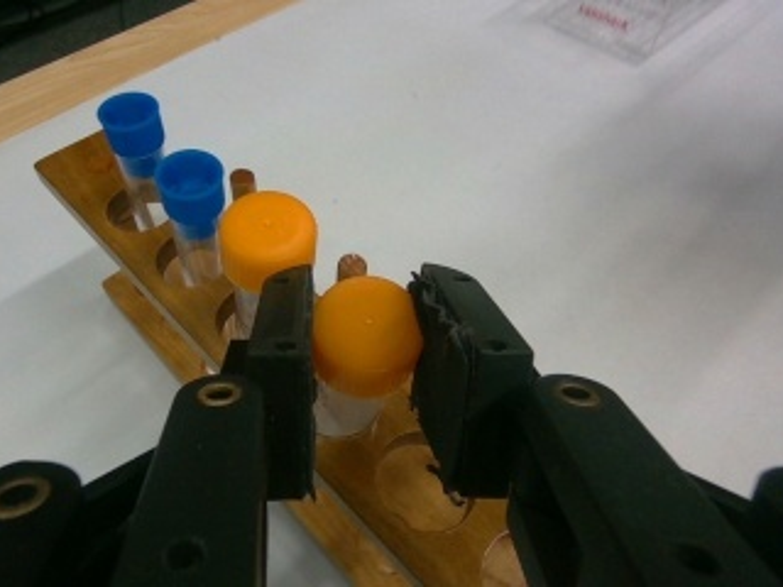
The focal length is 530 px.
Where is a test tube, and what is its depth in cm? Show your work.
Position in the image: (130, 111)
Opposite edges: (122, 92), (158, 199)
Size in pixels = √((158 − 122)² + (199 − 92)²) = 113 px
Actual size ≈ 3.2 cm
Depth = focal length × actual size / size in pixels = 530 × 3.2 / 113 = 15.0 cm
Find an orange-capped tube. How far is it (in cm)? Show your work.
Position in the image: (267, 226)
Opposite edges: (224, 266), (314, 258)
Size in pixels = √((314 − 224)² + (266 − 258)²) = 90 px
Actual size ≈ 1.7 cm
Depth = focal length × actual size / size in pixels = 530 × 1.7 / 90 = 10.0 cm
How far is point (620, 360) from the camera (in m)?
0.231
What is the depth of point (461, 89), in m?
0.348
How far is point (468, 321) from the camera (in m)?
0.077
